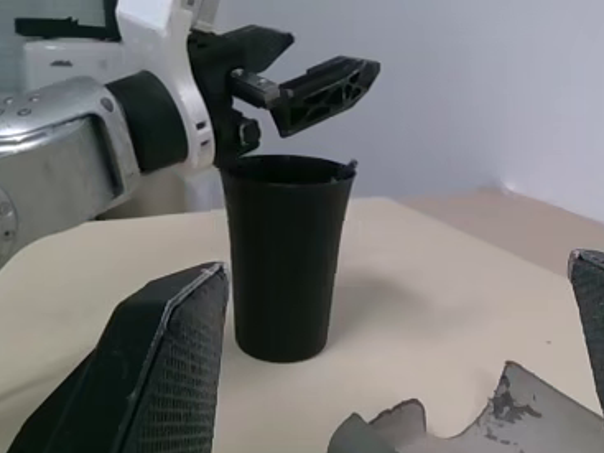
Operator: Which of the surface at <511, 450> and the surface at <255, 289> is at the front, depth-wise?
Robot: the surface at <511, 450>
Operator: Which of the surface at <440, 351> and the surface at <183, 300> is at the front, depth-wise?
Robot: the surface at <183, 300>
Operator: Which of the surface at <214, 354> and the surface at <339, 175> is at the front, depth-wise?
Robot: the surface at <214, 354>
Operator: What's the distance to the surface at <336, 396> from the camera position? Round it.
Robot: roughly 36 centimetres
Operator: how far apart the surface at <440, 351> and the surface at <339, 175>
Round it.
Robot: roughly 13 centimetres
